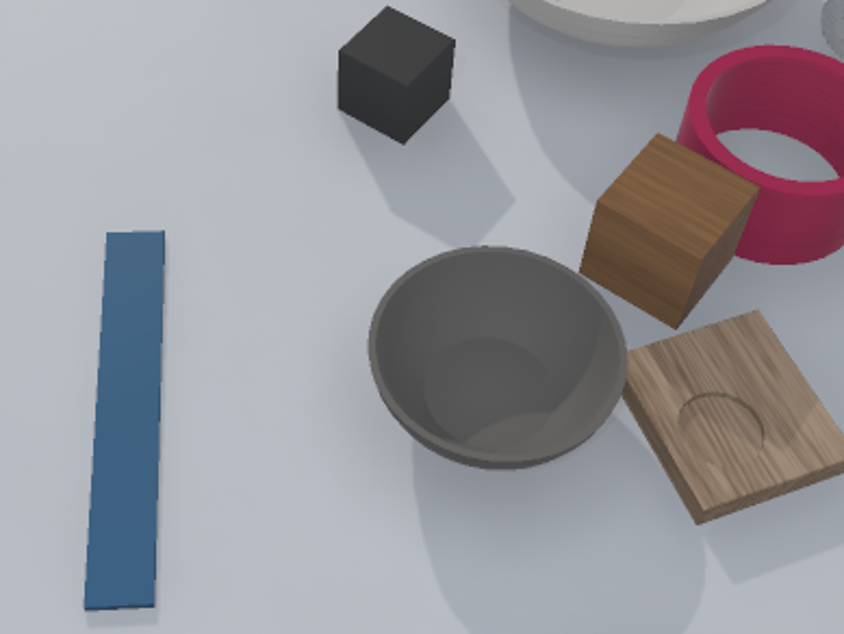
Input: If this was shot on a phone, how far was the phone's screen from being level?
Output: Approx. 36°
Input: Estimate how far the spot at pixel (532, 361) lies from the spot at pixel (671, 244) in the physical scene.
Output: Approx. 0.075 m
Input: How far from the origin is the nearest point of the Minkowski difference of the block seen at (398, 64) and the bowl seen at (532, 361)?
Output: Approx. 0.093 m
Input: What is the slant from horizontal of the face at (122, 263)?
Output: Approx. 0°
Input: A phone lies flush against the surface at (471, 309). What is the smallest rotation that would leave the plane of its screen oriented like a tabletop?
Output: Approx. 47°
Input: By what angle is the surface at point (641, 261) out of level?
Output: Approx. 90°
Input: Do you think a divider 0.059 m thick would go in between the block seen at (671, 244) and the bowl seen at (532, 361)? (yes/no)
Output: No
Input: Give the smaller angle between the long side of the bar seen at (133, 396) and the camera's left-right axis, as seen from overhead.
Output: Approx. 85°
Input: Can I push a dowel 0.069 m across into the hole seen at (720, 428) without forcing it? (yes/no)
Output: No
